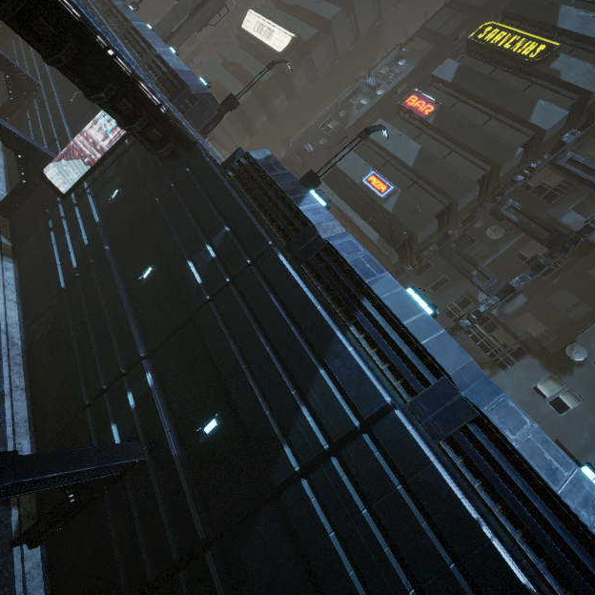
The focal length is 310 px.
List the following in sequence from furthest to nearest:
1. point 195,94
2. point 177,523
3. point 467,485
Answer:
point 195,94 > point 177,523 > point 467,485

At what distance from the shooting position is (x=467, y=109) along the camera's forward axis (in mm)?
19686

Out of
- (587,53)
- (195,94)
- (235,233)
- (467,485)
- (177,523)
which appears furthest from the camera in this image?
(587,53)

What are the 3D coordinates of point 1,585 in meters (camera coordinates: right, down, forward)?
(-8.40, 8.18, 8.79)

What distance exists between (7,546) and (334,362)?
1149cm

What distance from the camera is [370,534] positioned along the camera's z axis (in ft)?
21.3

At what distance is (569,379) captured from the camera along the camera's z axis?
15628 millimetres

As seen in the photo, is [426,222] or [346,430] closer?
[346,430]

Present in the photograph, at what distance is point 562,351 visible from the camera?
1609 centimetres

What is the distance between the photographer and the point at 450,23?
2402cm

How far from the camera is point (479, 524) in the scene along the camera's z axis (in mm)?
5832

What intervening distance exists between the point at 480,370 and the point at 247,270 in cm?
720

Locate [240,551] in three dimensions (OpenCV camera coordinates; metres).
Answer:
(-1.40, 6.30, 7.63)

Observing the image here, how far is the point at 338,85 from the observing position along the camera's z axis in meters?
36.5

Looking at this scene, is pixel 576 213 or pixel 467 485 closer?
pixel 467 485

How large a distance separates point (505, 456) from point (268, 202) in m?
9.95

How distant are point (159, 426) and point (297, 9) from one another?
44.5 m

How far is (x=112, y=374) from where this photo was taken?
1100 centimetres

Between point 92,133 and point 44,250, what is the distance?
24.7 feet

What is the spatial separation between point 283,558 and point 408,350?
226 inches

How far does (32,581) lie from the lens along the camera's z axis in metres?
9.35

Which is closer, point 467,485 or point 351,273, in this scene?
point 467,485

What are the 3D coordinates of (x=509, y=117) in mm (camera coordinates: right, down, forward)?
(12857, -10896, 18288)
